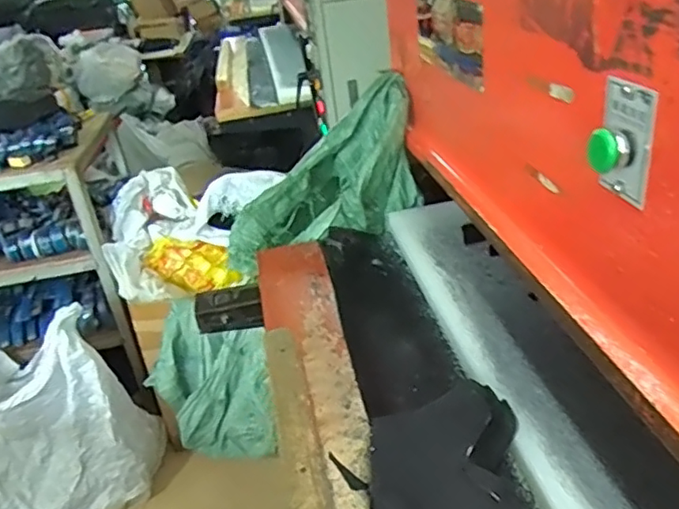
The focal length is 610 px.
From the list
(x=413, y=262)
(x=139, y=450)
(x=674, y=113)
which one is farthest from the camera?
(x=139, y=450)

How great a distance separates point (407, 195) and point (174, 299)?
3.093ft

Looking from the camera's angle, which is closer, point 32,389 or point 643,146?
point 643,146

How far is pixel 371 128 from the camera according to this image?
1116 millimetres

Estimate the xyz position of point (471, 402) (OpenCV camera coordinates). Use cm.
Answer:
(14.1, 15.9, 64.4)

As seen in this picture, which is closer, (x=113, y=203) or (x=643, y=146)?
(x=643, y=146)

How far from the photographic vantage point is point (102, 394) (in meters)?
1.704

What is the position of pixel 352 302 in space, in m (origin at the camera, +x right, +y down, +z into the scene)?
(0.020, 0.071, 0.901)

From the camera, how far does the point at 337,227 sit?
1073 mm

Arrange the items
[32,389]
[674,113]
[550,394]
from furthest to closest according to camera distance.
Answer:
[32,389] → [550,394] → [674,113]

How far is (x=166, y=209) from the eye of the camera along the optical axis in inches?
75.94

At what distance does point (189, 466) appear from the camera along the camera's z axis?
190.0cm

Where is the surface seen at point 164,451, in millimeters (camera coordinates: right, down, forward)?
(-566, 638, 1988)

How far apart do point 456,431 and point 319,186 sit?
2.100ft

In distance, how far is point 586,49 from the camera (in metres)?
0.490

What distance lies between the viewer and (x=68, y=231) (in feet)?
5.783

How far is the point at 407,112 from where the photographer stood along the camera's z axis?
3.503 feet

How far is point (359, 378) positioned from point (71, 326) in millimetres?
1081

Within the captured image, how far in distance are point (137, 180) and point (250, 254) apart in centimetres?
99.2

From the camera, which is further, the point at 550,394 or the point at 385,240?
the point at 385,240

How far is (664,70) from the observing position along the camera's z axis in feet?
1.312

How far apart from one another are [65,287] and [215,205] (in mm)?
548

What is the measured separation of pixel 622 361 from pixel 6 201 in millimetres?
1783
